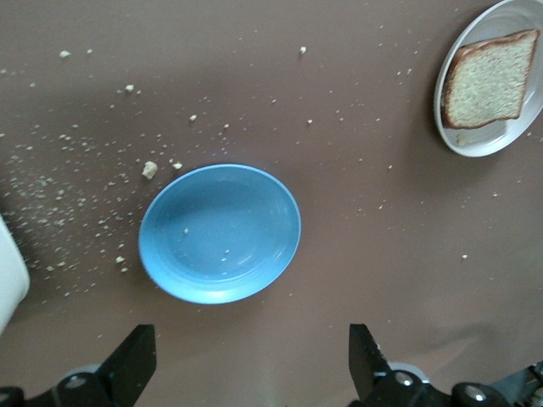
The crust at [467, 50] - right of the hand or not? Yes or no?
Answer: yes
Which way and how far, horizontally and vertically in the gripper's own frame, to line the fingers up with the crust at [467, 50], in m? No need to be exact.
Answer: right: 0.25 m / up: 0.23 m
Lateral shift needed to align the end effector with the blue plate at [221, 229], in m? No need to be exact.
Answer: left: 0.06 m
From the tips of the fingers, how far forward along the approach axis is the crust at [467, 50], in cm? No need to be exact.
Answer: 26 cm
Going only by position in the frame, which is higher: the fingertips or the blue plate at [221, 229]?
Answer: the blue plate at [221, 229]
